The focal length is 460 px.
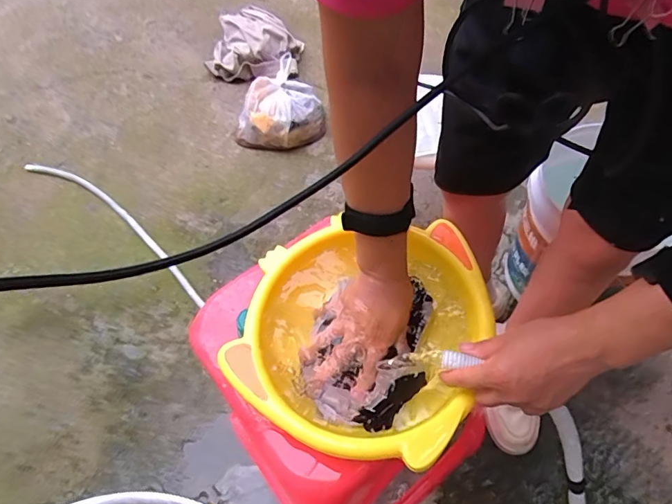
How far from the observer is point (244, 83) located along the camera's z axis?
159.4 cm

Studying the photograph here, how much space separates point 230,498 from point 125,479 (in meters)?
0.21

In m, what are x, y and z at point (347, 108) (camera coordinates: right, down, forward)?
(0.009, -0.109, 0.349)

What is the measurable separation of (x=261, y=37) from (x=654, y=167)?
132.7 cm

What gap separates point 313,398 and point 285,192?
96.5cm

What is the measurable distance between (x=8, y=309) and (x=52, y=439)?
0.43 metres

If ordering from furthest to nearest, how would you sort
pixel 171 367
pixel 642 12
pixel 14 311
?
pixel 14 311 → pixel 171 367 → pixel 642 12

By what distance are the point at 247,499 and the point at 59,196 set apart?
1047 mm

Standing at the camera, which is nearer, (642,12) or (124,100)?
(642,12)

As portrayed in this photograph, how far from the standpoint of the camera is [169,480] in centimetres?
94.7

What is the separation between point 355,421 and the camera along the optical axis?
0.47 meters

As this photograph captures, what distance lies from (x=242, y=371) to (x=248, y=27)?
4.522 feet

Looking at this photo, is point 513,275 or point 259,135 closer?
point 513,275

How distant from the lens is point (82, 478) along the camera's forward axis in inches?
37.82

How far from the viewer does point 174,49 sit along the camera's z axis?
167.6cm

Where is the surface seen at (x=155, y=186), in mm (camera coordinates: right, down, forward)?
(-508, -186, 1346)

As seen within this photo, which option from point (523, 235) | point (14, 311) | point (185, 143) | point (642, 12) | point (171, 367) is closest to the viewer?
point (642, 12)

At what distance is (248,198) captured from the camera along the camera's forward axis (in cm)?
134.2

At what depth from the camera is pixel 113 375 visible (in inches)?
42.38

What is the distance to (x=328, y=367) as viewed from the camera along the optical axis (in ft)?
1.60

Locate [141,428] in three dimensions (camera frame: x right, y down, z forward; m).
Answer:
(-0.405, 0.371, 1.004)

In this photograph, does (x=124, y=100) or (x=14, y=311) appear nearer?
(x=14, y=311)

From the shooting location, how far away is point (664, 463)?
855mm
